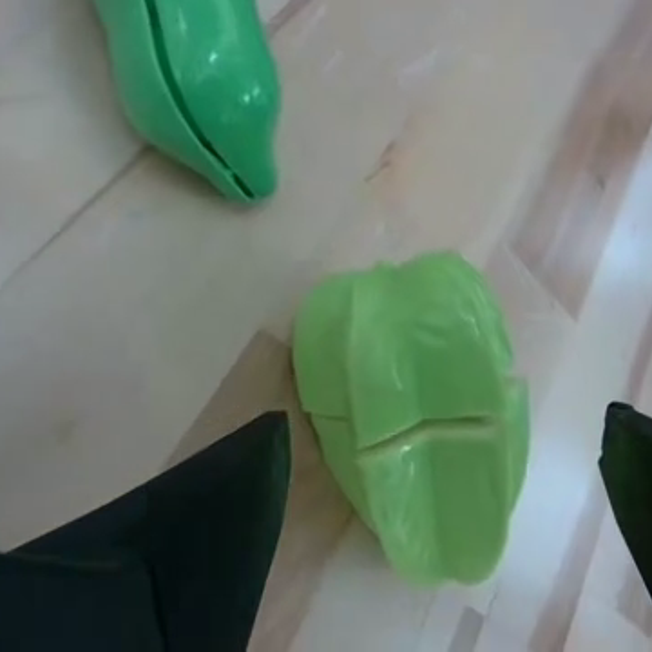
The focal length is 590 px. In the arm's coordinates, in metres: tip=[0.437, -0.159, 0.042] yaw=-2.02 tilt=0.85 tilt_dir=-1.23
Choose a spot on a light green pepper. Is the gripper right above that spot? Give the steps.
Light green pepper: pixel (419, 435)
Spot straight below the gripper: (425, 435)
Error right in the picture: about 0.000 m
Error up in the picture: about 0.000 m
Picture right, in the arm's axes = (cos(yaw), sin(yaw)) = (cos(-2.02), sin(-2.02)) = (-0.434, -0.901)
Picture up, in the arm's axes = (-sin(yaw), cos(yaw)) = (0.901, -0.434)
Move = error right * picture right + error up * picture up = 0.000 * (-0.434, -0.901) + 0.000 * (0.901, -0.434) = (0.000, 0.000) m
Goal = tip + move = (0.437, -0.159) + (0.000, 0.000) = (0.437, -0.159) m
Distance to move = sqrt(0.000^2 + 0.000^2) = 0.000 m
Lined up (within 0.02 m)? 0.000 < 0.02, so yes
